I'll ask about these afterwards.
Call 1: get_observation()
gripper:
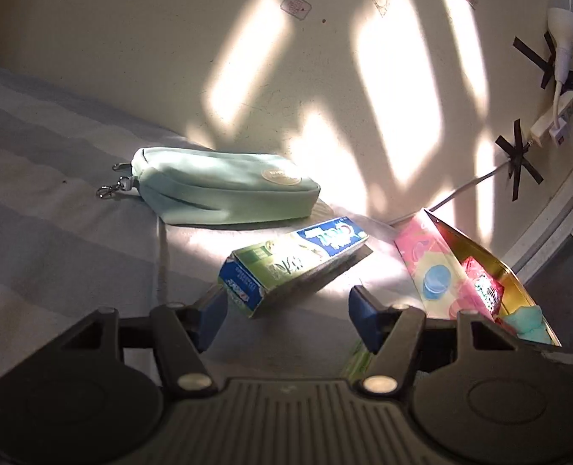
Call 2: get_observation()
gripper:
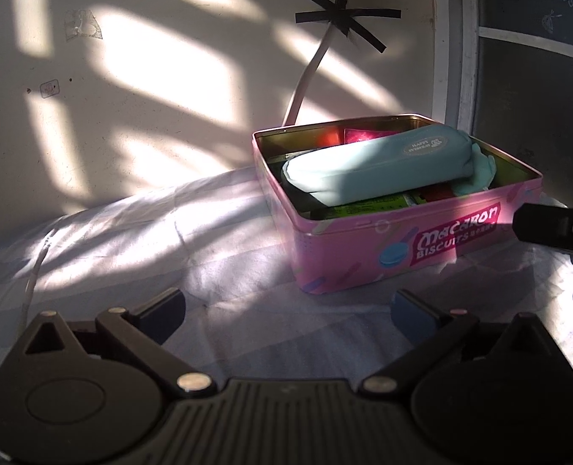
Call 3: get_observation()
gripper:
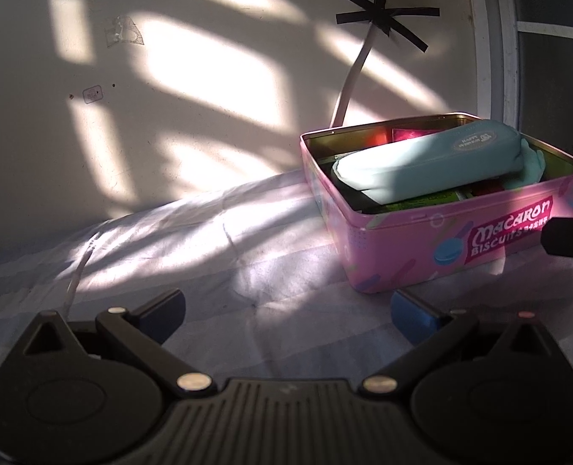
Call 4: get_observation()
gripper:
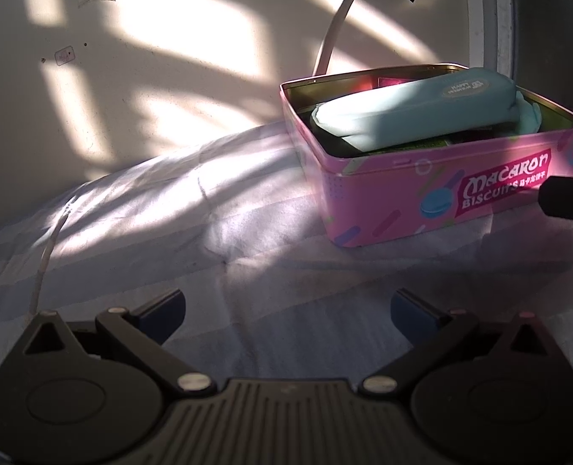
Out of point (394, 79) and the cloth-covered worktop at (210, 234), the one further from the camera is point (394, 79).
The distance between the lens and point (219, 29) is 38.7 cm.
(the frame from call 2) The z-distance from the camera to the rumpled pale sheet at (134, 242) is 35.3 cm.
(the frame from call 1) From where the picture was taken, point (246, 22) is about 30.6 cm away.
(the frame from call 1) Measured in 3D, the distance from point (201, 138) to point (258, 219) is 16.9 cm.
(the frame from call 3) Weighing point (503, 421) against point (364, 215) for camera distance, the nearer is point (503, 421).
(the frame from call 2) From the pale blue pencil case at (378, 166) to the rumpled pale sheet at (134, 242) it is 29.2 cm.
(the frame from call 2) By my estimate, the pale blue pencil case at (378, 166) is 30.3 cm from the camera.
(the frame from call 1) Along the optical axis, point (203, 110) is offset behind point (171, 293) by 17.7 cm.
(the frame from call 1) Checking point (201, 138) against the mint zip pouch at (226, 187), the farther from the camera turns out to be point (201, 138).
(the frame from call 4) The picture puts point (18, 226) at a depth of 37.5 cm.
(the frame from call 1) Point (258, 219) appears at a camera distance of 30.2 cm.
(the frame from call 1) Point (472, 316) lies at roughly 8.7 cm from the camera.
